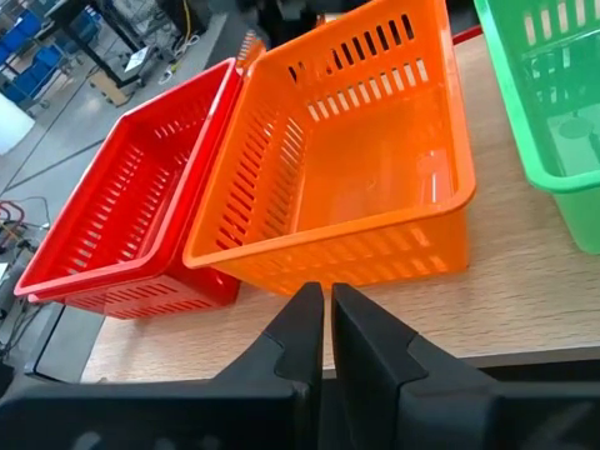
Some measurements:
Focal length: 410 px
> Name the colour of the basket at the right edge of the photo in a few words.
Bright green
> If I'm looking through this camera, how far away is the point at (548, 413) in metres? Leave out the unit.
0.035
> I'm wondering how far the point at (514, 188) is from the orange basket at (361, 163). [metres] Leave out the unit.
0.086
> what is the distance from camera to the point at (289, 135) minus the distance to the point at (514, 188)
[metres] Leave out the unit.
0.080
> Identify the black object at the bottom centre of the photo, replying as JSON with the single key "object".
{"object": "robot gripper"}
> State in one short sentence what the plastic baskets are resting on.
The plastic baskets are on a light wood-grain tabletop.
> Straight-line distance, the point at (548, 413) to the point at (590, 266) in metres? Leave out the unit.
0.131
